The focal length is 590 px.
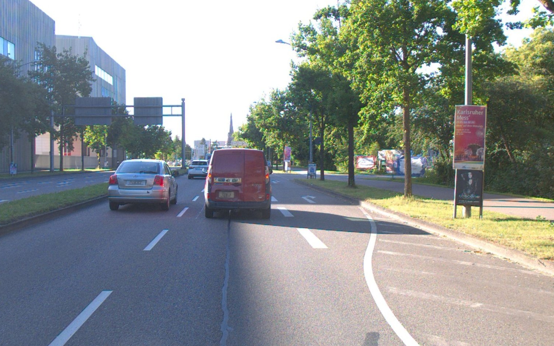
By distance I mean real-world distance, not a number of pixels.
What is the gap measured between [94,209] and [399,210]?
8.83 meters

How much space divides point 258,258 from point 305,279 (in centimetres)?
168

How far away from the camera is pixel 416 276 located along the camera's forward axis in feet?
26.5

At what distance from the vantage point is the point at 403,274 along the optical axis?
26.6 feet

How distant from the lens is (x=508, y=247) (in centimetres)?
1005

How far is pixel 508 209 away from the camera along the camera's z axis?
17468mm

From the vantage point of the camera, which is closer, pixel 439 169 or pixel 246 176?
pixel 246 176

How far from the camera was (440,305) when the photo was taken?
21.0ft

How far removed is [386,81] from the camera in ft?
71.7

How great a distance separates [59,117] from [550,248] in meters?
66.1

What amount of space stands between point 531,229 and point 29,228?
10.3 metres

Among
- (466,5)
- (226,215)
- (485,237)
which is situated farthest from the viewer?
(226,215)

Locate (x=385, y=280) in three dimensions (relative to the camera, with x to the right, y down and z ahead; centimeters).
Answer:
(138, 130, 762)

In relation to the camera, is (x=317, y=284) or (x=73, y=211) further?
(x=73, y=211)

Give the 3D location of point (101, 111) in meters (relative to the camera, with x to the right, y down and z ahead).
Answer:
(-19.80, -6.62, 65.90)

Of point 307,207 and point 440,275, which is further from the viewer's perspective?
point 307,207

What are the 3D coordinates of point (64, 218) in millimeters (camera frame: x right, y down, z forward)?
(-5313, 1091, 14585)

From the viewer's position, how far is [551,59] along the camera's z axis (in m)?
31.4

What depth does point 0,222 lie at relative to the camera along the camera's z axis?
37.7ft

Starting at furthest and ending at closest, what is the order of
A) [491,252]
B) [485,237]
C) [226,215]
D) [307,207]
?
[307,207] > [226,215] > [485,237] > [491,252]

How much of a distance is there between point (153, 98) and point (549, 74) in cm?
4590

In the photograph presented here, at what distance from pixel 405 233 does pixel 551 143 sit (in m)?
17.0

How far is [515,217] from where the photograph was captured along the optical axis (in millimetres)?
14938
